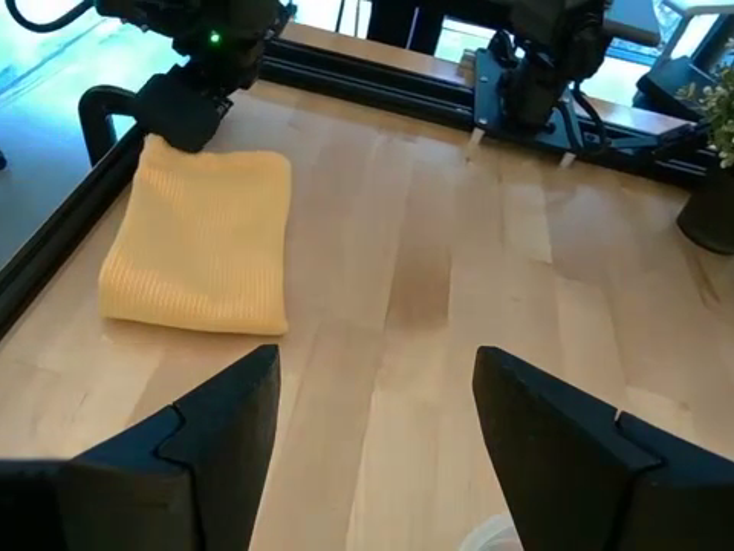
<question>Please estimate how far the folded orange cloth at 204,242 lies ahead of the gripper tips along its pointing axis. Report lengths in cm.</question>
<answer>25.2 cm</answer>
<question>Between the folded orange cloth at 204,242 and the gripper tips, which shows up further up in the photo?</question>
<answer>the folded orange cloth at 204,242</answer>
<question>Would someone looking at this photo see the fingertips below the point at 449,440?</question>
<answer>no</answer>
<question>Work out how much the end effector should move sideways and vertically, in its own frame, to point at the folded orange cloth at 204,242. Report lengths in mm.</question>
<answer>left 106 mm and down 41 mm</answer>
